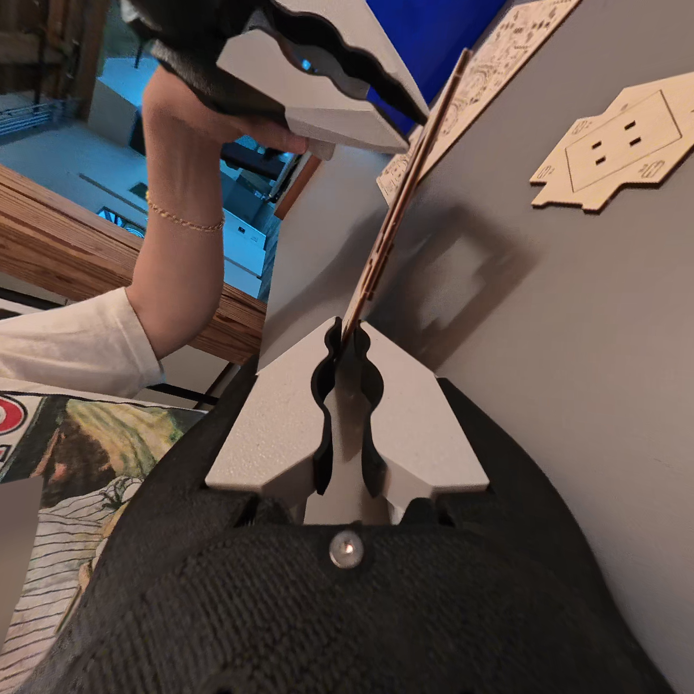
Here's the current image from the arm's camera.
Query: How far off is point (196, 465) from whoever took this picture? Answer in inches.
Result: About 2.6 inches.
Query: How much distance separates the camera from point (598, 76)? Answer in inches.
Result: About 5.8 inches.
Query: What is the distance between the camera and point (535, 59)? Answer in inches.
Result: About 7.6 inches.
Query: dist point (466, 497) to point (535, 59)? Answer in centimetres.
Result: About 27.7 centimetres.
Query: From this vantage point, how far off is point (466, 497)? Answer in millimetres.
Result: About 62 millimetres.
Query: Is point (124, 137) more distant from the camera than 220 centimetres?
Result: Yes.
